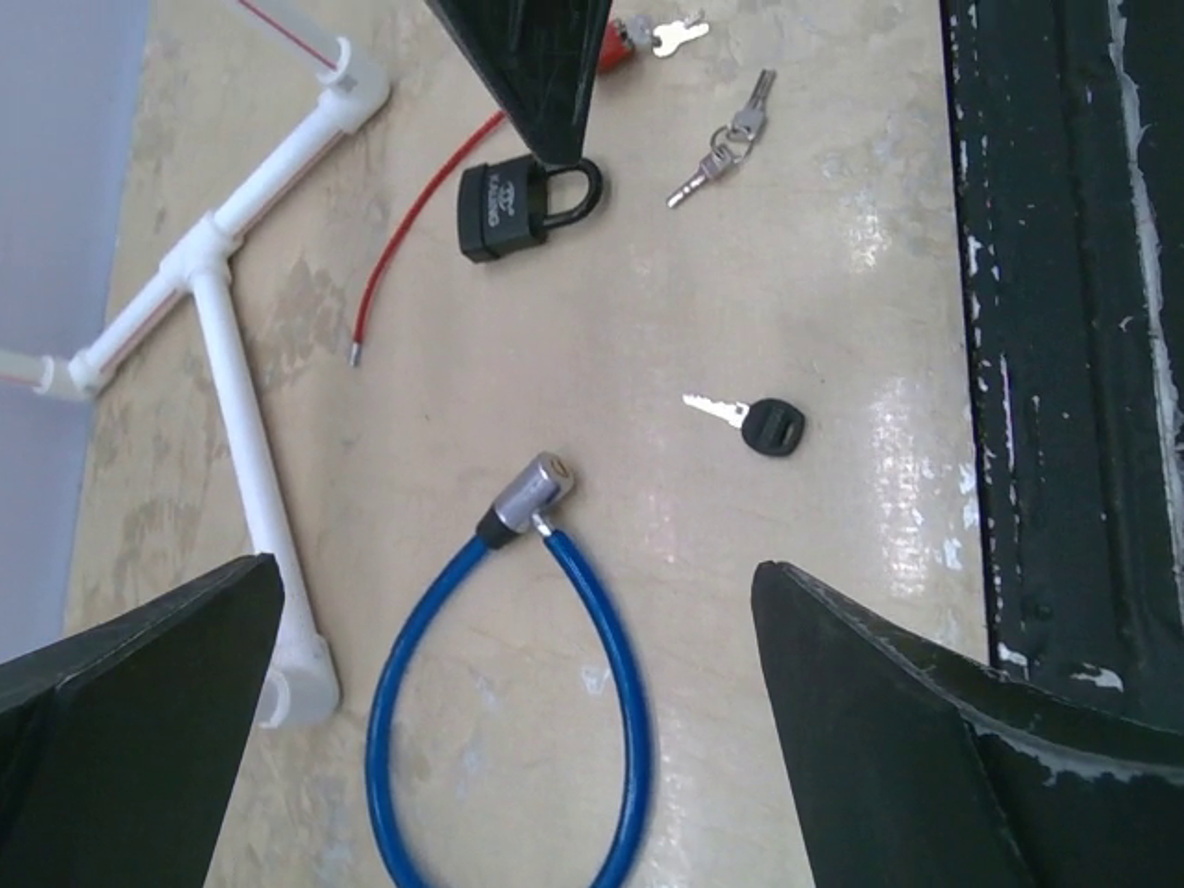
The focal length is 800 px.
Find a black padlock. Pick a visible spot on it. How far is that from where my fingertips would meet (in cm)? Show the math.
Where the fingertips would meet: pixel (513, 581), depth ≈ 14.8 cm
Black padlock: pixel (507, 221), depth ≈ 45.6 cm
Ahead = object depth - fingertip depth = 45.6 - 14.8 = 30.8 cm
Right of the fingertips ≈ -2.0 cm
Down from the fingertips ≈ -15.6 cm
Total distance = √(ahead² + right² + down²) = √(30.8² + (-2.0)² + (-15.6)²) = 34.6 cm
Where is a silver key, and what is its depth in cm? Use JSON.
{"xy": [731, 411], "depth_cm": 39.1}
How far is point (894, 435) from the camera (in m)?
0.349
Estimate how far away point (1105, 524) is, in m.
0.300
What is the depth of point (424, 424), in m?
0.496
